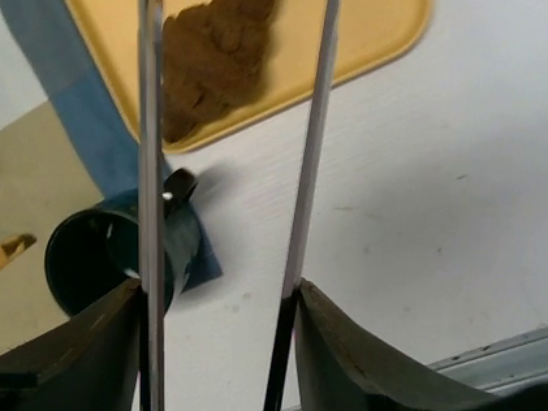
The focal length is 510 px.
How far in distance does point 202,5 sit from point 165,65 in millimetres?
46

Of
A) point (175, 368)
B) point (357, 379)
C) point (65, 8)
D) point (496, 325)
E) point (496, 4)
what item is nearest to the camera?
point (357, 379)

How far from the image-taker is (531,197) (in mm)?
359

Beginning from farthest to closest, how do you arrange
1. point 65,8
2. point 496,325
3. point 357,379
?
point 496,325
point 65,8
point 357,379

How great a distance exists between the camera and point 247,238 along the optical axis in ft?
1.279

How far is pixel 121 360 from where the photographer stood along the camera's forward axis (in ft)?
0.374

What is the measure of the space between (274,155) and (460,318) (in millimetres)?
185

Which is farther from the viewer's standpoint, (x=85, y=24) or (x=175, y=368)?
(x=175, y=368)

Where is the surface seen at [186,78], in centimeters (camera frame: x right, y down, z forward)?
(-6.0, -8.6, 34.8)

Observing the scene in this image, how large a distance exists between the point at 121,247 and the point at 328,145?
0.177 metres

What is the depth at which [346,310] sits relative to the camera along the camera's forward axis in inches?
15.54

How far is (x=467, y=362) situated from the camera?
0.393 metres

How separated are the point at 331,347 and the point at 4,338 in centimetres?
43.8

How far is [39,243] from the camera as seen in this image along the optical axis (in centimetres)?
41.0

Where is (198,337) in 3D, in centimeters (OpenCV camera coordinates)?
(-6.3, 11.0, 41.6)

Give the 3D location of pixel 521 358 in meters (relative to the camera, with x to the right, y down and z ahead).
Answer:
(0.186, 0.115, 0.387)

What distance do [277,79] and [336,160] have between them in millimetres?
70

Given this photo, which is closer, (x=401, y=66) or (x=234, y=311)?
(x=401, y=66)

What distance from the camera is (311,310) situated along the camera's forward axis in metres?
0.117

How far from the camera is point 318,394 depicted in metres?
0.102

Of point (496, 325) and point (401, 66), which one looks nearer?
point (401, 66)

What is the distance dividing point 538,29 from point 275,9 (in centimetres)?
16.6

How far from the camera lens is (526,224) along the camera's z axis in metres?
0.364
